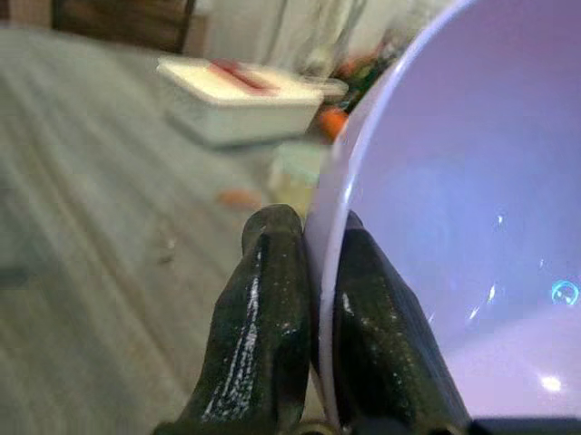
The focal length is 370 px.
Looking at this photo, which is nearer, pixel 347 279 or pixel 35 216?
pixel 347 279

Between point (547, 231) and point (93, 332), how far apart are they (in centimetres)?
20.1

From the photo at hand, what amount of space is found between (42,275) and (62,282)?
0.036 ft

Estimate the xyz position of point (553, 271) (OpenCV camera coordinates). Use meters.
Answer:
(0.099, 0.022, 0.139)

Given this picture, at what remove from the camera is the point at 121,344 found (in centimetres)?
17.6

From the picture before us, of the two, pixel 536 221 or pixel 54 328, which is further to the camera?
pixel 54 328

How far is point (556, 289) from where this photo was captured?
0.139m

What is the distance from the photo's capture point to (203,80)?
1.250 feet

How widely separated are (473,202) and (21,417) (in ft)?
0.609

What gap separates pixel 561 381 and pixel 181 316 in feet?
0.562

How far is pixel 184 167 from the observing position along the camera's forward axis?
0.336 m

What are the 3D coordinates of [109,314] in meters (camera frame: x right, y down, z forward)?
(-0.093, 0.052, 0.187)

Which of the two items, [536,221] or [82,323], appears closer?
[536,221]

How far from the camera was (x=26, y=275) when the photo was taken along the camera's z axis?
0.190m

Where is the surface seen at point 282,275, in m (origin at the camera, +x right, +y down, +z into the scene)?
(-0.001, 0.011, 0.062)

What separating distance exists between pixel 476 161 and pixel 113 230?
8.38 inches

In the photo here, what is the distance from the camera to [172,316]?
0.198 metres

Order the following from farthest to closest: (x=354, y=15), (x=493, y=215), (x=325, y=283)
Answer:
(x=354, y=15) → (x=493, y=215) → (x=325, y=283)

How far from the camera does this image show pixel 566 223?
0.134 meters

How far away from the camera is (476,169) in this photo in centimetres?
12.3

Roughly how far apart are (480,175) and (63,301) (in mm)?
198

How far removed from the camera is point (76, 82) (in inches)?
16.48

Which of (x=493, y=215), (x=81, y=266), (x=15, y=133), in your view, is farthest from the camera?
(x=15, y=133)
